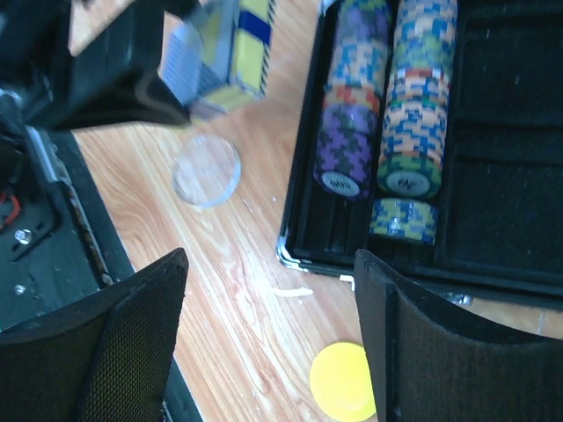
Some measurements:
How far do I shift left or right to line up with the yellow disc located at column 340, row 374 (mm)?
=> Roughly 42 mm to the right for the yellow disc located at column 340, row 374.
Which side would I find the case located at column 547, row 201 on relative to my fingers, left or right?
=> That's right.
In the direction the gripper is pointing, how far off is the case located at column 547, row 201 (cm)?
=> About 7.1 cm.
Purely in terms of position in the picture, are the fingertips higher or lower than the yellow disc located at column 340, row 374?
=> In the picture, the fingertips appear higher than the yellow disc located at column 340, row 374.
